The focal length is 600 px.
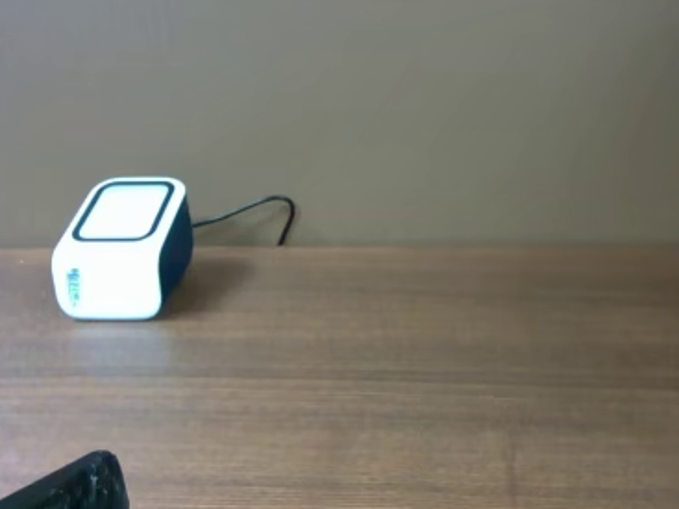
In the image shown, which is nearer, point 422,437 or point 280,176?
point 422,437

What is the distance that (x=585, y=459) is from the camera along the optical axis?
0.34m

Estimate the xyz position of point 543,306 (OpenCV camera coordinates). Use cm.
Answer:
(17.8, 4.5, 50.4)

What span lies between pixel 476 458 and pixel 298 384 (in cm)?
13.9

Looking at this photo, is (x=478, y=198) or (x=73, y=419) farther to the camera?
(x=478, y=198)

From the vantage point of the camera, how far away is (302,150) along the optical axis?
621mm

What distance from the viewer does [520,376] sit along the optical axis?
41.9 cm

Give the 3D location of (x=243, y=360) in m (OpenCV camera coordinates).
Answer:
(-0.071, 0.080, 0.464)

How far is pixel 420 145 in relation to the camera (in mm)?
603

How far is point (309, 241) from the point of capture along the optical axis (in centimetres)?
66.2

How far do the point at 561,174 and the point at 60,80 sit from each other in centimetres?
50.7

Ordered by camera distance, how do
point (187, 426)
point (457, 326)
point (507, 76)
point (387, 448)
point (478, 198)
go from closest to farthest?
point (387, 448), point (187, 426), point (457, 326), point (507, 76), point (478, 198)

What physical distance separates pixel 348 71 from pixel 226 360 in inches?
11.67

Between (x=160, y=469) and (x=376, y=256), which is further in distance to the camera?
(x=376, y=256)

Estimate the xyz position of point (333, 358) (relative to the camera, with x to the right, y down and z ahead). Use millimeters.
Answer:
(-3, 78, 457)

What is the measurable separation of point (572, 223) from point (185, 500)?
46.4cm

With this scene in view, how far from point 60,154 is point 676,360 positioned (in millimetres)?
614

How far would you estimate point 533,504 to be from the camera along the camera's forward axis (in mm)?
315

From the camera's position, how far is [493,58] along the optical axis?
55.9cm

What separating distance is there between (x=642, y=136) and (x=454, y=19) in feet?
0.73

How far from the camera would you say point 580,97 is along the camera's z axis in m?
0.56

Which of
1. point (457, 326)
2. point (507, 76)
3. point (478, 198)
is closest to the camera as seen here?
point (457, 326)

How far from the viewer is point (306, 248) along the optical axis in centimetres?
64.6
